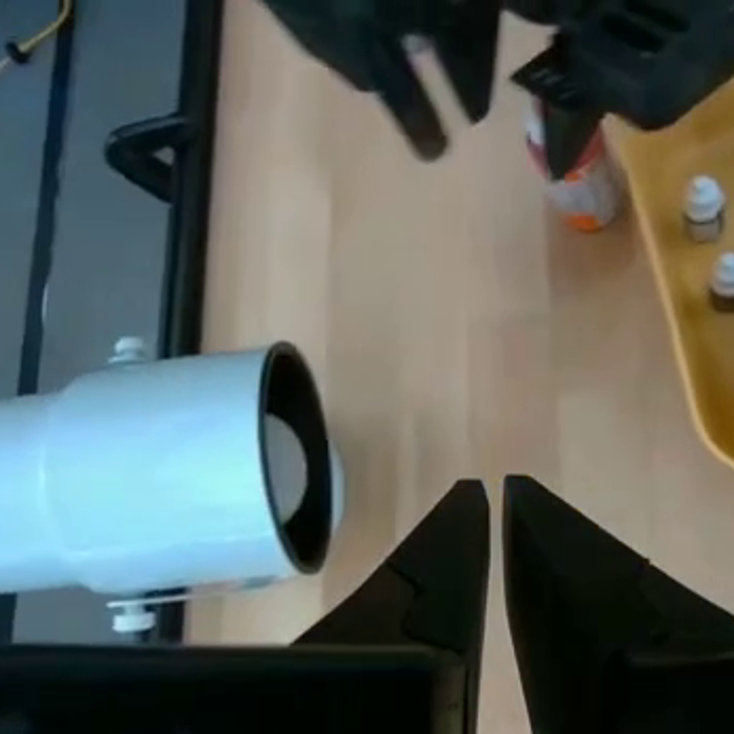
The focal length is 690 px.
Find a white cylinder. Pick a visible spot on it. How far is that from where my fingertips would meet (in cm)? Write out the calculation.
Where the fingertips would meet: pixel (499, 507), depth ≈ 11.0 cm
White cylinder: pixel (113, 485), depth ≈ 27.1 cm
Forward = object depth - fingertip depth = 27.1 - 11.0 = 16.1 cm
Right of the fingertips ≈ -13.8 cm
Down from the fingertips ≈ 2.0 cm
Total distance = sqrt(forward^2 + right^2 + down^2) = sqrt(16.1^2 + (-13.8)^2 + 2.0^2) = 21.3 cm
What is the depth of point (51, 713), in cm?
3.5
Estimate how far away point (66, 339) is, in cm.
168.1
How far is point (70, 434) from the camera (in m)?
0.278
